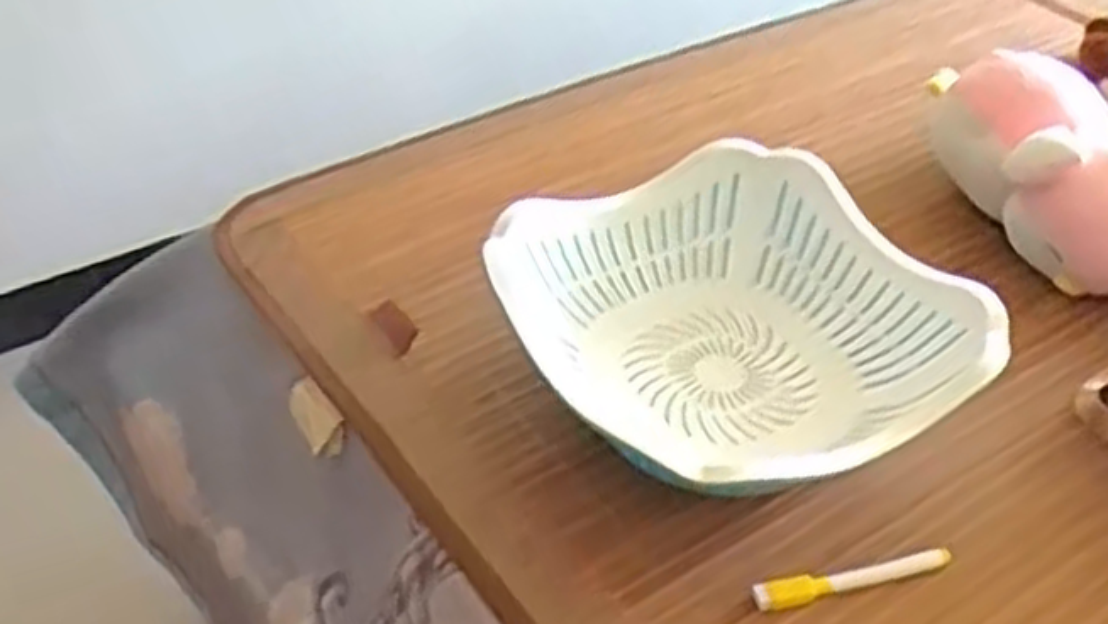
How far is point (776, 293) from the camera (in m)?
0.655
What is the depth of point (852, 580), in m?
0.617
